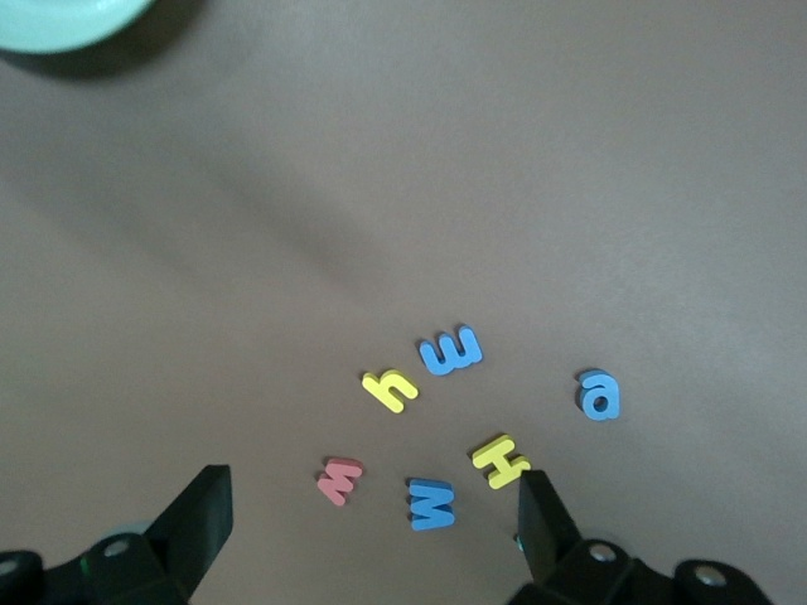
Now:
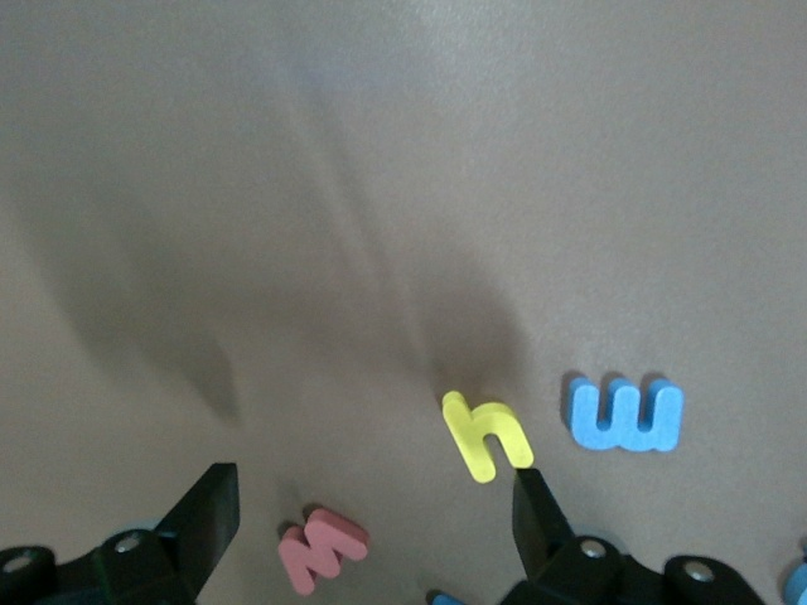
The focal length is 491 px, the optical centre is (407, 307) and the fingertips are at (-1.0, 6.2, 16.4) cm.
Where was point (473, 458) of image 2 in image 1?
[387, 401]
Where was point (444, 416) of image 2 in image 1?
[364, 386]
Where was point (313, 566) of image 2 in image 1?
[338, 488]
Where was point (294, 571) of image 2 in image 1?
[330, 494]
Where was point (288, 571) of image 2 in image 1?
[327, 495]
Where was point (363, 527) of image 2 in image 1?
[356, 459]
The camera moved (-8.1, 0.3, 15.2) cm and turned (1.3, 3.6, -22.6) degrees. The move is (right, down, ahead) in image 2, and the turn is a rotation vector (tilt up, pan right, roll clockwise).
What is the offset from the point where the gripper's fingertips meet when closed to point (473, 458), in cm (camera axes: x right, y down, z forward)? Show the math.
Same point in image 1: (387, 401)
Lens distortion: small
With the camera's turn undone = (387, 401) rotated by (-1.3, -3.6, 22.6) degrees = (319, 392)
Shift in x = 319 - 473 = -154 px
Pixels from centre = 319 - 407 = -88 px
Depth = (focal length * move right - pixels from centre * move ahead) / shift = (491 * (-8.1) - (-88) * 15.2) / (-154) = (-3977.1 - (-1337.6)) / (-154) = -2639.5 / (-154) = 17.1 cm
Right of the camera = (x - centre x) * depth / focal length = (473 - 407) * 17.1 / 491 = 2.3 cm
Down from the camera = (y - centre y) * depth / focal length = (458 - 307) * 17.1 / 491 = 5.3 cm
Offset = (right, down, depth) - fingertips = (2.3, 5.3, 17.1) - (-1.0, 6.2, 16.4) = (3.3, -0.9, 0.7) cm
Between the fingers? maybe
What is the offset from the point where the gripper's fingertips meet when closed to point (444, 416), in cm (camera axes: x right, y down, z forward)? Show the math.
Same point in image 1: (364, 386)
Lens distortion: small
With the camera's turn undone = (364, 386) rotated by (-1.3, -3.6, 22.6) degrees = (304, 369)
Shift in x = 304 - 444 = -140 px
Pixels from centre = 304 - 407 = -103 px
Depth = (focal length * move right - pixels from centre * move ahead) / shift = (491 * (-8.1) - (-103) * 15.2) / (-140) = (-3977.1 - (-1565.6)) / (-140) = -2411.5 / (-140) = 17.2 cm
Right of the camera = (x - centre x) * depth / focal length = (444 - 407) * 17.2 / 491 = 1.3 cm
Down from the camera = (y - centre y) * depth / focal length = (416 - 307) * 17.2 / 491 = 3.8 cm
Offset = (right, down, depth) - fingertips = (1.3, 3.8, 17.2) - (-1.0, 6.2, 16.4) = (2.3, -2.4, 0.8) cm
Between the fingers? no
